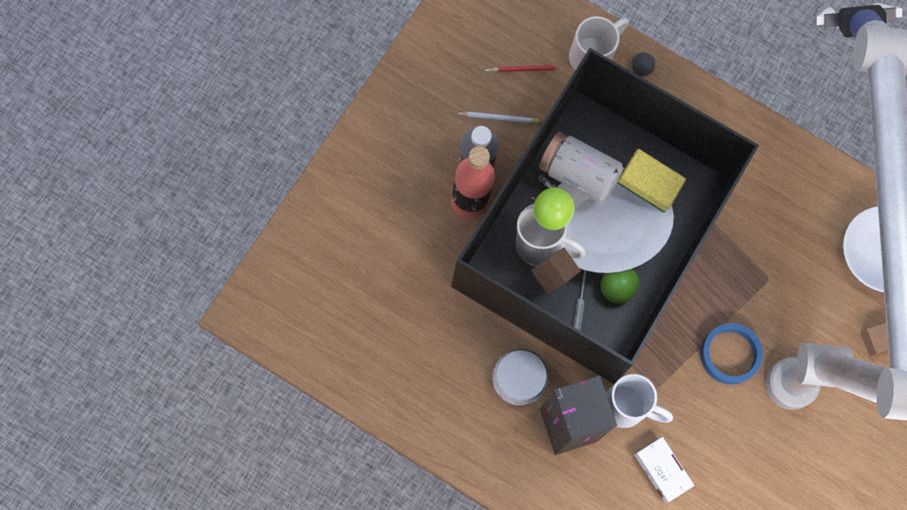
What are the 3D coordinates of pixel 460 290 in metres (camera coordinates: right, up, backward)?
(0.011, -0.057, -2.255)

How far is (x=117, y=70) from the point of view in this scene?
3.25 metres

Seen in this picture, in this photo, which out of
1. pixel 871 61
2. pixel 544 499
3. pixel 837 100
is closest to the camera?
pixel 871 61

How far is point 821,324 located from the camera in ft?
7.49

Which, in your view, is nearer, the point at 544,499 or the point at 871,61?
the point at 871,61

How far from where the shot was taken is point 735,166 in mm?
2277

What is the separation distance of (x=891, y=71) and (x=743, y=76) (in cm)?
147.4

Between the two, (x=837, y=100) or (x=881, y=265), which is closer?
(x=881, y=265)

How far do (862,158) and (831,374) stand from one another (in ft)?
4.73

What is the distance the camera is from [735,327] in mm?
2250

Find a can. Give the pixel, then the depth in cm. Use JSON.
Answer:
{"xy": [520, 377], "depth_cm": 220.1}

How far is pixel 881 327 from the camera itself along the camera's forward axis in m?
2.25

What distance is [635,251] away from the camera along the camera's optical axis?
2.23 metres

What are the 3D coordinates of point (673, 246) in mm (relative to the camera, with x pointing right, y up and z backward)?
(356, 14, -2301)

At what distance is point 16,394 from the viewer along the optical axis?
3054 millimetres

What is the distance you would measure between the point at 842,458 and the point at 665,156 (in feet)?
1.83

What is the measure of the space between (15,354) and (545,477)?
1404mm

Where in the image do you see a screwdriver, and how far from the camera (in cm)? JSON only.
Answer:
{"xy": [579, 307], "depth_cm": 225.5}

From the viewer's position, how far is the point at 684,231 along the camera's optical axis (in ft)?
7.57
